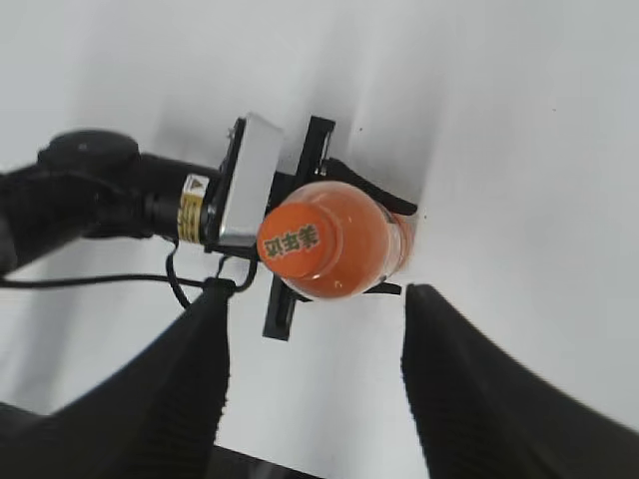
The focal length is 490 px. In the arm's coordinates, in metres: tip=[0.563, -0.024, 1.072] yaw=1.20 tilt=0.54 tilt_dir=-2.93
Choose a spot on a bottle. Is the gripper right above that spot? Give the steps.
Bottle: pixel (374, 244)
Where the gripper would land: (424, 259)
Error right in the picture ≈ -0.005 m
Error up in the picture ≈ 0.018 m
Picture right, in the arm's axes = (cos(yaw), sin(yaw)) = (cos(1.20), sin(1.20)) = (0.362, 0.932)
Picture up, in the arm's axes = (-sin(yaw), cos(yaw)) = (-0.932, 0.362)
Move = error right · picture right + error up · picture up = -0.005 · (0.362, 0.932) + 0.018 · (-0.932, 0.362) = (-0.019, 0.002) m
New position = tip + move = (0.563, -0.024) + (-0.019, 0.002) = (0.544, -0.022) m
Distance to move = √((-0.019)² + 0.002²) = 0.019 m
Lined up (within 0.02 m)? 0.019 < 0.02, so yes
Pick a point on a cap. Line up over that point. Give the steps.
Cap: pixel (296, 242)
Where the gripper would land: (424, 259)
Error right in the picture ≈ -0.028 m
Error up in the picture ≈ 0.019 m
Picture right, in the arm's axes = (cos(yaw), sin(yaw)) = (cos(1.20), sin(1.20)) = (0.362, 0.932)
Picture up, in the arm's axes = (-sin(yaw), cos(yaw)) = (-0.932, 0.362)
Move = error right · picture right + error up · picture up = -0.028 · (0.362, 0.932) + 0.019 · (-0.932, 0.362) = (-0.028, -0.019) m
New position = tip + move = (0.563, -0.024) + (-0.028, -0.019) = (0.535, -0.043) m
Distance to move = √((-0.028)² + (-0.019)²) = 0.034 m
Lined up before the move (within 0.02 m)? 0.034 ≥ 0.02, so no
